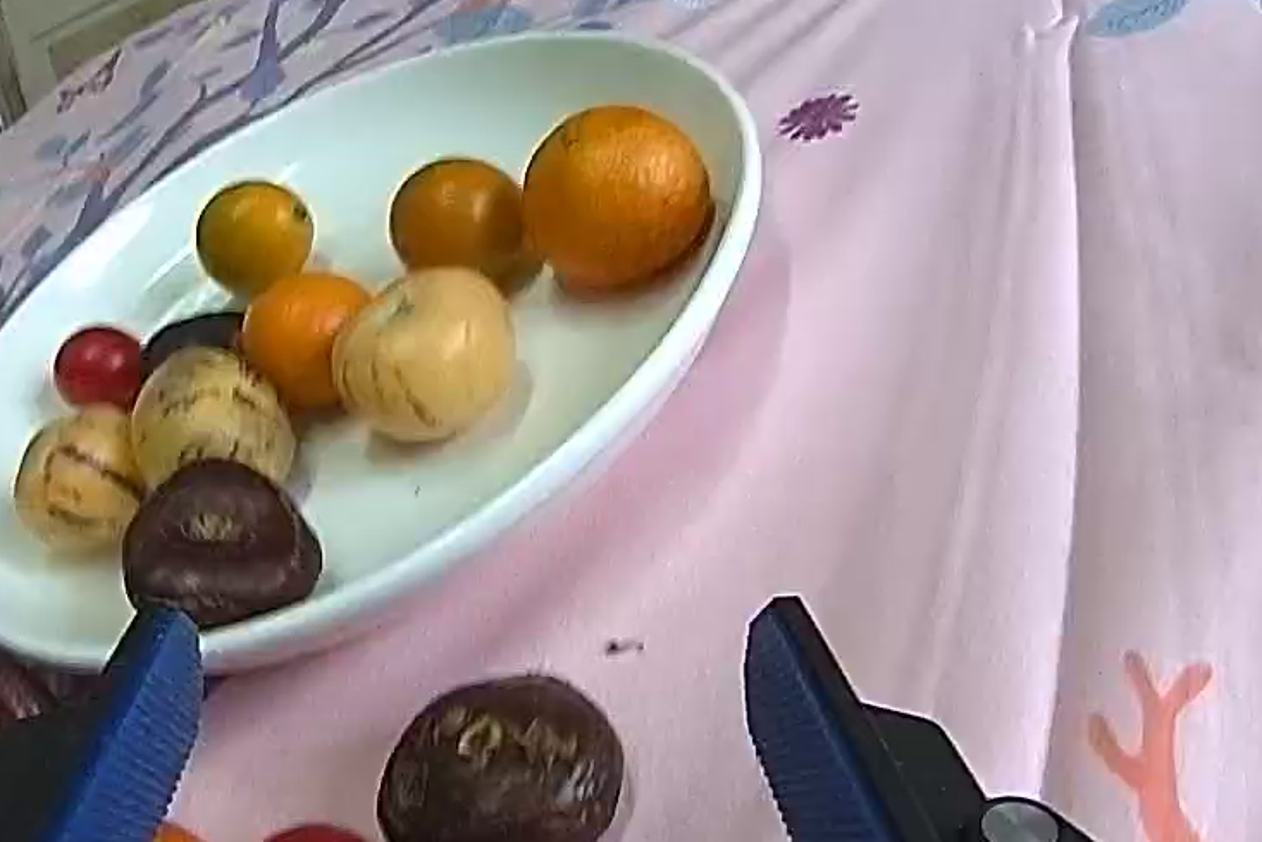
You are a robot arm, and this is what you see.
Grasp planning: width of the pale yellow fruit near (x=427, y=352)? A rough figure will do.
4 cm
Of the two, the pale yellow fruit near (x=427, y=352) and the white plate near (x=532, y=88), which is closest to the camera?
the pale yellow fruit
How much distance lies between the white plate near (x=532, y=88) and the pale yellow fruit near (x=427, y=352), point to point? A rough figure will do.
15 cm
